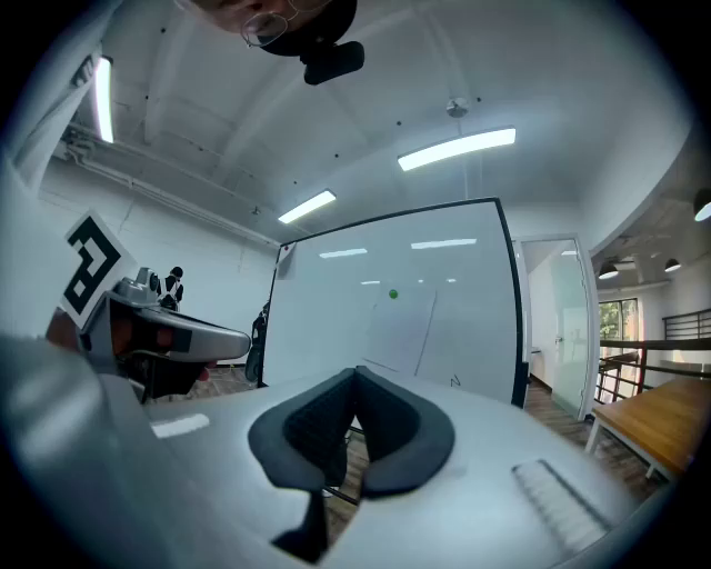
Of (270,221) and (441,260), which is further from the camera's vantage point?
(270,221)

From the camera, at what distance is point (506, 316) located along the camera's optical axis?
1.307 ft

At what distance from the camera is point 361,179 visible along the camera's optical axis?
2.630m

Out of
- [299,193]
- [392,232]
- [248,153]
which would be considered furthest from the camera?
[299,193]

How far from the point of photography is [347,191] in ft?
9.573

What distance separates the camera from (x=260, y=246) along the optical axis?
3.926 meters

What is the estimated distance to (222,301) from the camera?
3.079 metres

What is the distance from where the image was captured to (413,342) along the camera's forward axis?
0.520 m

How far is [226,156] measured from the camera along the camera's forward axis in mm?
2102

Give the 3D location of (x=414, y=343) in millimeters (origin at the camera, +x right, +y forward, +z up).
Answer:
(195, 517, -204)

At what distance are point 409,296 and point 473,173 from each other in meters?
2.725

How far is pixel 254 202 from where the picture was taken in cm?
319.7

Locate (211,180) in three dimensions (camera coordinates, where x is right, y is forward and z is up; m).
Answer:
(-2.984, 2.532, 2.105)

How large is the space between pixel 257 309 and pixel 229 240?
5.816 ft

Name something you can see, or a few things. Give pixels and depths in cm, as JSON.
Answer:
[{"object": "magnet", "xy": [392, 293], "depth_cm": 60.2}, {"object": "paper", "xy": [400, 332], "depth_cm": 55.1}]

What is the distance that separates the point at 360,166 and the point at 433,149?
144.9 cm

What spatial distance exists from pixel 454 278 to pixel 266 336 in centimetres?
100.6

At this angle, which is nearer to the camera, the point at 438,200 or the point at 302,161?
the point at 302,161
